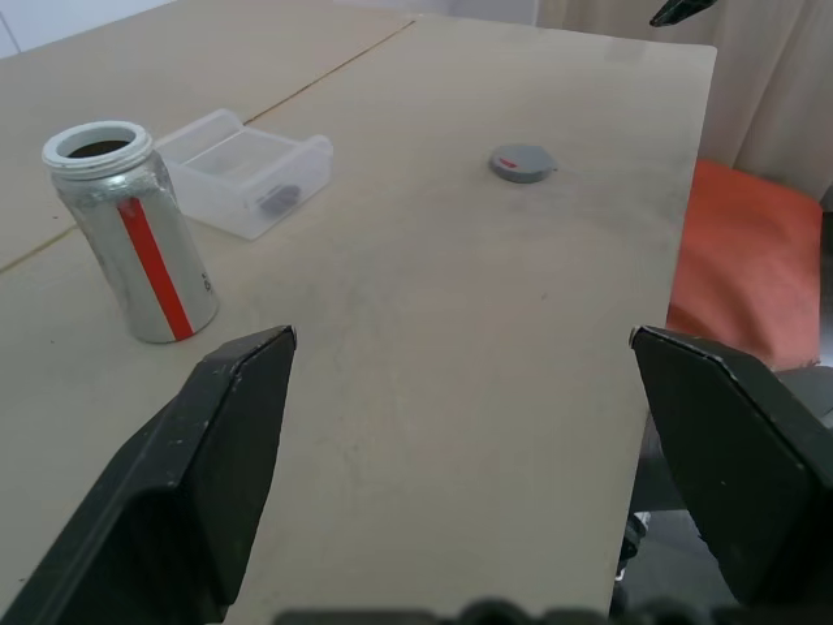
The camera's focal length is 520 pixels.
What is the true length of the frosted red-striped jar, not its size in pixels, in millimetres? Answer in a sentence. -> I make the frosted red-striped jar about 113mm.
How far away from the viewer does the round grey screw lid sit, in millimetres? Tell me briefly. -> Maybe 402mm.
For the frosted red-striped jar, is its width over 19mm? True or false? -> True
How far off is the frosted red-striped jar from whoever took this picture, in millimetres? Answer in a sentence. -> The frosted red-striped jar sits about 221mm away.
